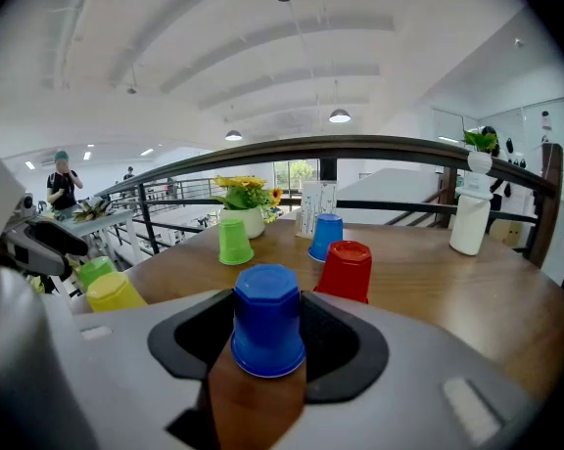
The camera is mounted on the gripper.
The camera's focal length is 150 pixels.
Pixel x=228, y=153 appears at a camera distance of 56.9 centimetres.
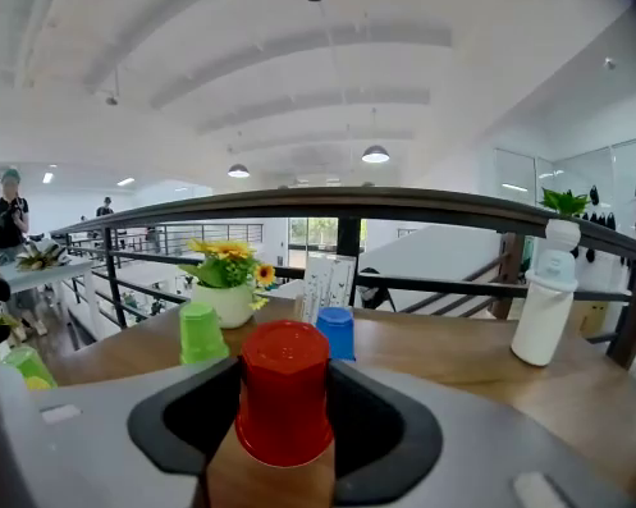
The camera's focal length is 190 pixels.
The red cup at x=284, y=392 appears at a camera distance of 9.0 centimetres.
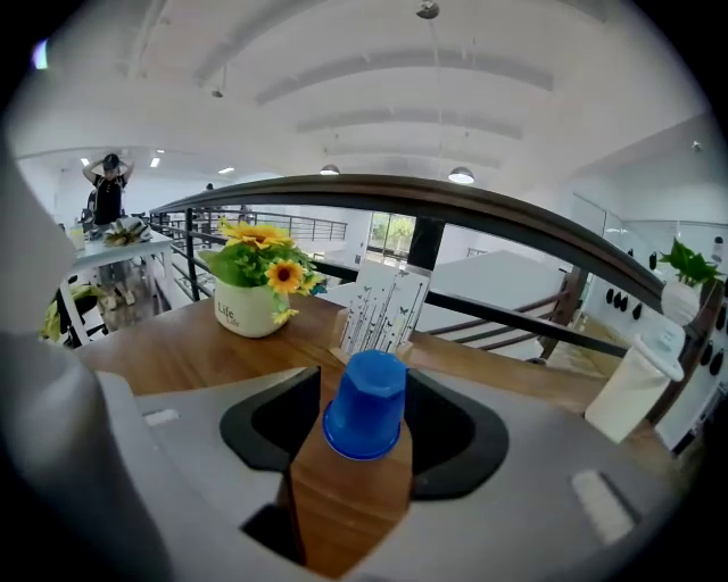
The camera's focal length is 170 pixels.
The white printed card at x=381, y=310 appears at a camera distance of 19.2 centimetres.
